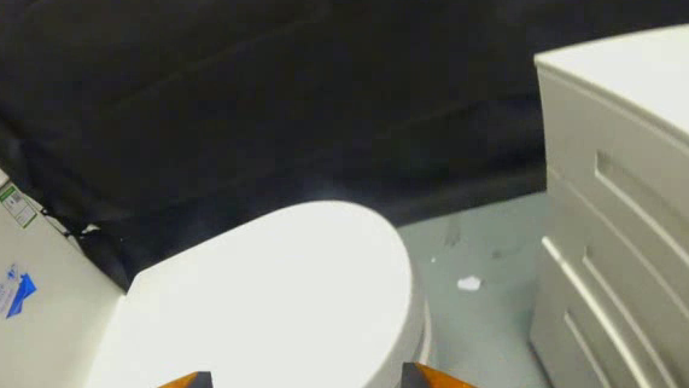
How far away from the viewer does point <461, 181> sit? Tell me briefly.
Roughly 47.4 in.
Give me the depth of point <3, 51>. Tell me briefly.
26.6 in from the camera.
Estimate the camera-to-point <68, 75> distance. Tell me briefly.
It's roughly 31.1 in from the lens.
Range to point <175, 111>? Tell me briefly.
Close to 36.6 in.
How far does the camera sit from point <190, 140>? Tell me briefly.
Roughly 39.2 in from the viewpoint.
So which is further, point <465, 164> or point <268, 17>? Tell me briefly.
Point <465, 164> is farther.
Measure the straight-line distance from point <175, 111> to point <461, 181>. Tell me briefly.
Somewhere around 34.6 in.
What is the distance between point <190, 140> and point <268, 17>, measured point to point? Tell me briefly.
Roughly 17.2 in.
